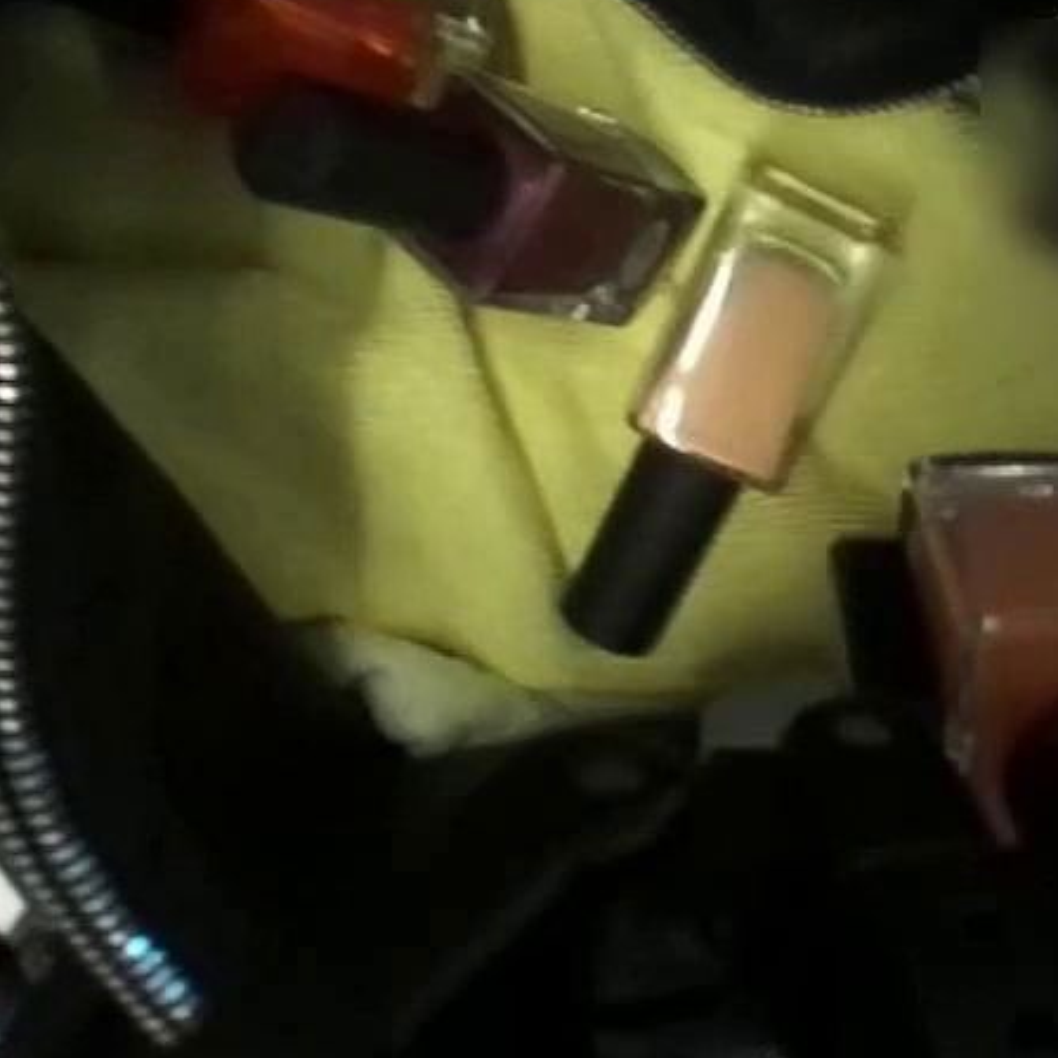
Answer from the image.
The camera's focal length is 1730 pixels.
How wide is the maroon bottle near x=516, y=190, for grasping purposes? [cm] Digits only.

2.8

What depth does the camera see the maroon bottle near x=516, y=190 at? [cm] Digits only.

24.2

